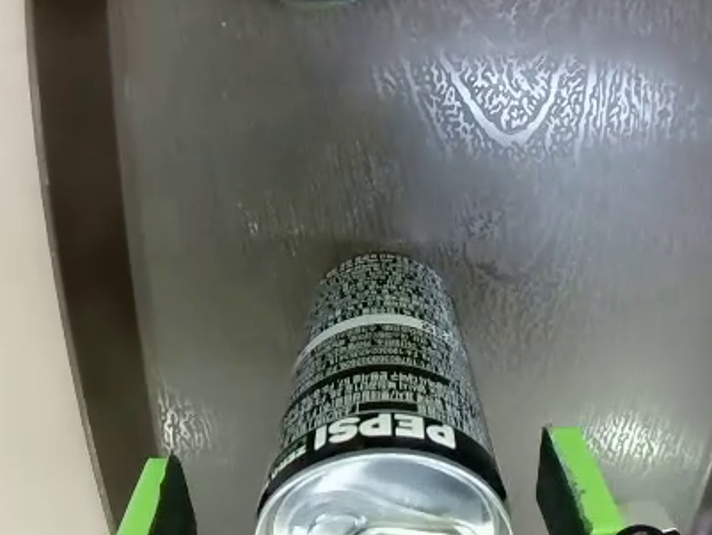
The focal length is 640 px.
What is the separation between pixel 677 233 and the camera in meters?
0.220

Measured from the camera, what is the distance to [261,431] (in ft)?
0.814

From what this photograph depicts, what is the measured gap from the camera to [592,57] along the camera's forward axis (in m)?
0.200

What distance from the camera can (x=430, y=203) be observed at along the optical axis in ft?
0.711

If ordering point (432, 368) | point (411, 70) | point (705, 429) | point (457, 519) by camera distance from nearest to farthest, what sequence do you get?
point (457, 519) → point (432, 368) → point (411, 70) → point (705, 429)

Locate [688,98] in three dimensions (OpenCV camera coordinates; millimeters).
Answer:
(119, -61, 204)

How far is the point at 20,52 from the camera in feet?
0.646

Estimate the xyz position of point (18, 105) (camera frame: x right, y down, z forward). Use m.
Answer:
(-0.120, -0.059, 0.203)

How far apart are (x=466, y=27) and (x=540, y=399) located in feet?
0.468

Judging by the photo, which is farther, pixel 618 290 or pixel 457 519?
pixel 618 290

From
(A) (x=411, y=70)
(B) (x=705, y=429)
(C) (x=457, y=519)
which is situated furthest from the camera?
(B) (x=705, y=429)

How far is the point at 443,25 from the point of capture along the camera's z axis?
0.645 feet

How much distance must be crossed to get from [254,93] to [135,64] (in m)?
0.042

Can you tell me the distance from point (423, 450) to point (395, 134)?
4.84 inches

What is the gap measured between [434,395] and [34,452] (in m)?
0.211

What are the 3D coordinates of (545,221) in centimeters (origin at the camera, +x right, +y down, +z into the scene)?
(6.7, -1.6, 21.9)

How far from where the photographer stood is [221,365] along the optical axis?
0.780 feet

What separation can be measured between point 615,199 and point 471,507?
14.1 cm

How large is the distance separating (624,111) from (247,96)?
5.06 inches

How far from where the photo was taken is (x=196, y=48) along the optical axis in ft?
0.651

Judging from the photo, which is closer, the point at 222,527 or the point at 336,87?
the point at 336,87

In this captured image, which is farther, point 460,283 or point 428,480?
point 460,283

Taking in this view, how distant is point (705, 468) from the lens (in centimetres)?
26.0
